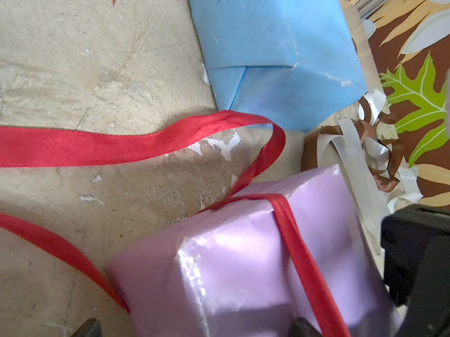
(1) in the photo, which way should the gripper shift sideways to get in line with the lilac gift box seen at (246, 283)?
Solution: right
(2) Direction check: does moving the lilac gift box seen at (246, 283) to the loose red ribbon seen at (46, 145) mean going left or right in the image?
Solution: left
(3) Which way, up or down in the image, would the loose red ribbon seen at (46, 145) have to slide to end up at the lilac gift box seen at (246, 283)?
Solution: down
